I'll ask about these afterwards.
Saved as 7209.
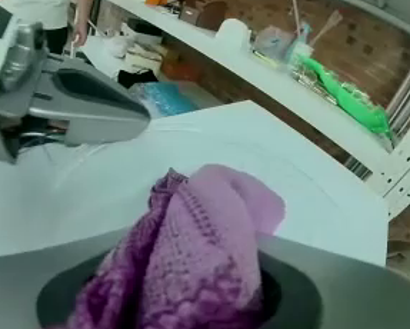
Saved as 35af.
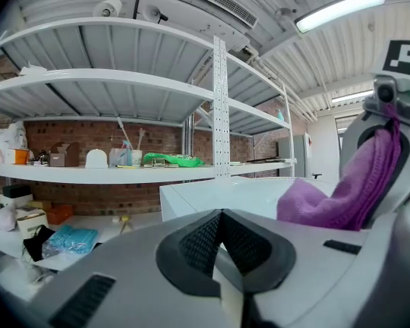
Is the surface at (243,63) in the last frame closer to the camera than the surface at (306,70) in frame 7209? No
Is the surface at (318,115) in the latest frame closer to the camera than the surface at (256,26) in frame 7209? No
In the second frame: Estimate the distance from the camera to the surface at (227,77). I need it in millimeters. 915
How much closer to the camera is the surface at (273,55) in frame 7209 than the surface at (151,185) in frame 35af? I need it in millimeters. 381
